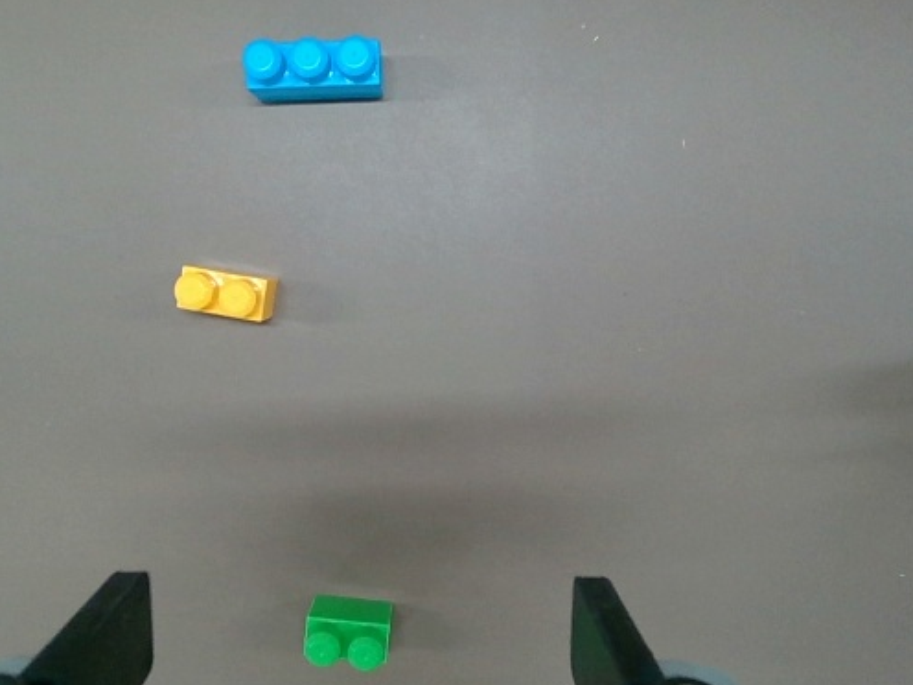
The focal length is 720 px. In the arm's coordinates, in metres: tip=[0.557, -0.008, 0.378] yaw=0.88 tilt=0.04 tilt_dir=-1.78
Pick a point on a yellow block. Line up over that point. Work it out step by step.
Yellow block: at (218, 293)
Going straight down, the gripper lands at: (414, 349)
Offset right in the picture: about -0.137 m
Offset up in the picture: about 0.049 m
Picture right, in the arm's axes = (cos(yaw), sin(yaw)) = (cos(0.88), sin(0.88)) = (0.637, 0.771)
Picture up, in the arm's axes = (-sin(yaw), cos(yaw)) = (-0.771, 0.637)
Move = offset right * picture right + offset up * picture up = -0.137 * (0.637, 0.771) + 0.049 * (-0.771, 0.637) = (-0.125, -0.074) m
New position = tip + move = (0.557, -0.008) + (-0.125, -0.074) = (0.432, -0.082) m
Length of the move = sqrt((-0.125)^2 + (-0.074)^2) = 0.145 m
Already lined up (within 0.02 m)? 0.145 >= 0.02, so no
